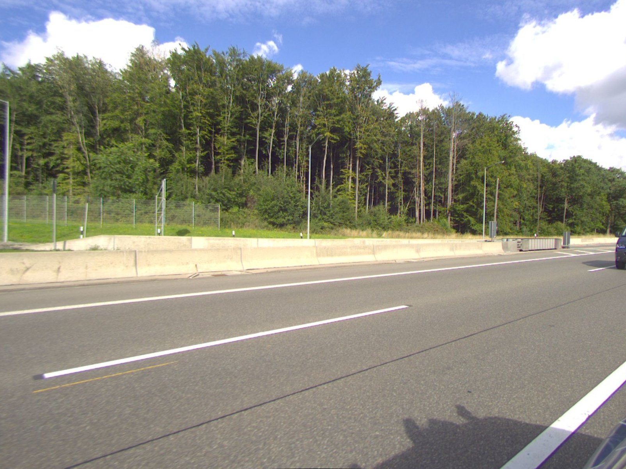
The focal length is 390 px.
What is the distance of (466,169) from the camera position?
73.3 metres

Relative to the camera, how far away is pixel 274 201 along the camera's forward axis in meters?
42.1

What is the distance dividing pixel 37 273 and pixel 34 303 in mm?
2882

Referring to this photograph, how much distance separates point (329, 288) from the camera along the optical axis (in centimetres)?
978

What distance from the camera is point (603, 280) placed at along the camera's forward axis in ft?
38.5

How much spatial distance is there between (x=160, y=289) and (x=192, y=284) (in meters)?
0.98

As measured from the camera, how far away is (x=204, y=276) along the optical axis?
39.4 ft

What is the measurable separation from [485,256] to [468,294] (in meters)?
14.6

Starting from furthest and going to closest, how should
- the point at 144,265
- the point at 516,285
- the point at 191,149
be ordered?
the point at 191,149 → the point at 144,265 → the point at 516,285

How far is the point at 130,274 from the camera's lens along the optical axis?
37.4 feet

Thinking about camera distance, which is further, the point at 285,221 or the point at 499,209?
the point at 499,209

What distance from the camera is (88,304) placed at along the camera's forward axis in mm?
7666

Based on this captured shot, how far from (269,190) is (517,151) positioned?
60.1 m

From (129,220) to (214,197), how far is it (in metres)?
10.5

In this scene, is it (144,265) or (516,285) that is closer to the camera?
(516,285)

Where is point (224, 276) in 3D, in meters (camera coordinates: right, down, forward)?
(-2.71, 1.26, 12.02)

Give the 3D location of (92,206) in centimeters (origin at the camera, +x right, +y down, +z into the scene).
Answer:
(-2155, -260, 3840)

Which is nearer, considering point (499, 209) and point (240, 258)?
point (240, 258)

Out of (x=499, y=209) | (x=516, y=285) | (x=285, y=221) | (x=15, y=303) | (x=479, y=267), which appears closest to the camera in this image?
(x=15, y=303)

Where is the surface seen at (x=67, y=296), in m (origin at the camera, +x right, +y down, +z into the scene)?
(-5.27, 1.28, 8.46)

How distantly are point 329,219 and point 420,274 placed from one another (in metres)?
33.5

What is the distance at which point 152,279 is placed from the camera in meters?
11.2

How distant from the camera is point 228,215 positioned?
41.2m
